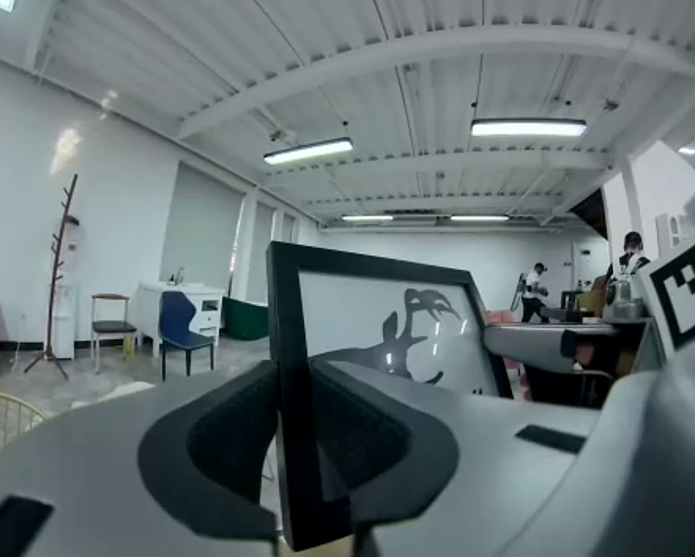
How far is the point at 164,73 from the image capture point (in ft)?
4.187

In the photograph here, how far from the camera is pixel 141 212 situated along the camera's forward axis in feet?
6.581

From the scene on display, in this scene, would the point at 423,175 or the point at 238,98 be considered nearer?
the point at 238,98

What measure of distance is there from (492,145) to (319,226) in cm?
363.1

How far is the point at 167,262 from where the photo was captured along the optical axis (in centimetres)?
247.0

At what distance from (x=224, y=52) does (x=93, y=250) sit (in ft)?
7.601

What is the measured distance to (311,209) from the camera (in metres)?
4.746

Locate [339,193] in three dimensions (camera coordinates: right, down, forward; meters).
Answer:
(-0.109, -1.603, 4.349)

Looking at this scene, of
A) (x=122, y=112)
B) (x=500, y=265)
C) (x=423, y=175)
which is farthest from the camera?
(x=500, y=265)

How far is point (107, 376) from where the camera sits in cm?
131.7

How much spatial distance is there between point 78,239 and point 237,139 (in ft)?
7.527

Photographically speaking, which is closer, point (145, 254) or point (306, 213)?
point (145, 254)

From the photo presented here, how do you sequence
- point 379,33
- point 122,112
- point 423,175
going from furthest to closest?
point 423,175
point 122,112
point 379,33

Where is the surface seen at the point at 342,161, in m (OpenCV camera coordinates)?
(-0.016, -1.706, 3.273)

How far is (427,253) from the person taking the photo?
4957 mm

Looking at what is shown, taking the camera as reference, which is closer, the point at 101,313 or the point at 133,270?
the point at 101,313

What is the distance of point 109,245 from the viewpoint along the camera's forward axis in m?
1.704

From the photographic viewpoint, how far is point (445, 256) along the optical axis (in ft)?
16.109

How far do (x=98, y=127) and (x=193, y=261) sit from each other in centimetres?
210.4

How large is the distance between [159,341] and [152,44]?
2.895 meters

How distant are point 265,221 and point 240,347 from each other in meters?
2.520

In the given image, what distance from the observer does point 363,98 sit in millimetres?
1942

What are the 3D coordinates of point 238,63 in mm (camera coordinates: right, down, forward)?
(-822, -1813, 1381)
